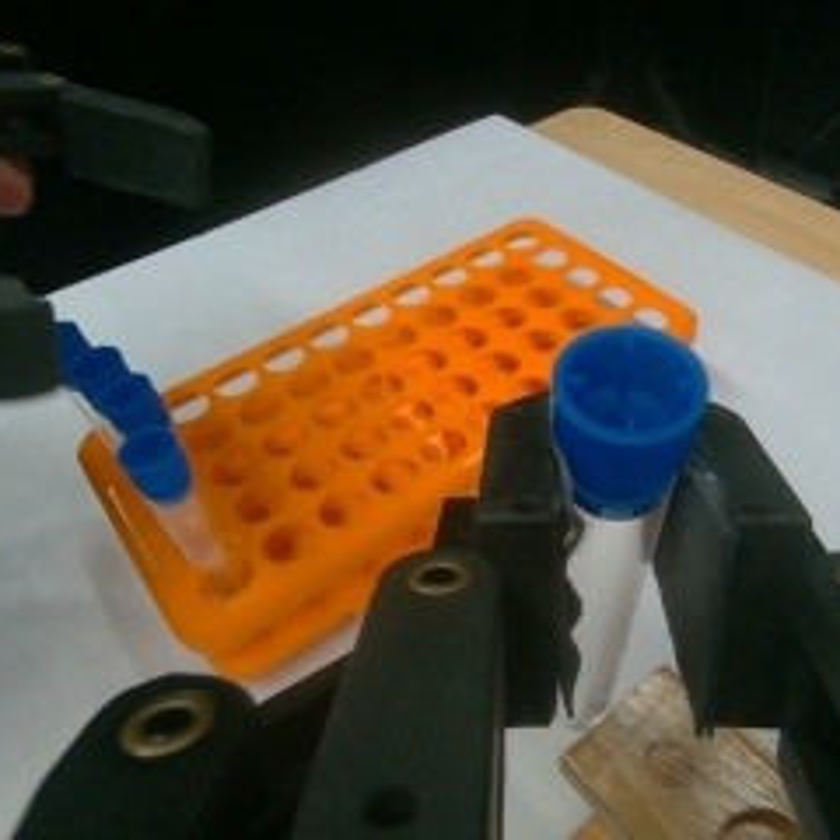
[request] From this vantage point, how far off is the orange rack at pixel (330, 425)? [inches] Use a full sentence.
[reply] From the viewpoint of this photo, the orange rack at pixel (330, 425) is 12.3 in away.
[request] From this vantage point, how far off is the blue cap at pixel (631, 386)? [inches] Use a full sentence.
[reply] From the viewpoint of this photo, the blue cap at pixel (631, 386) is 2.8 in away.
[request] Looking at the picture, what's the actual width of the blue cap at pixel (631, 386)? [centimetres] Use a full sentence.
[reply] The blue cap at pixel (631, 386) has a width of 1.2 cm.
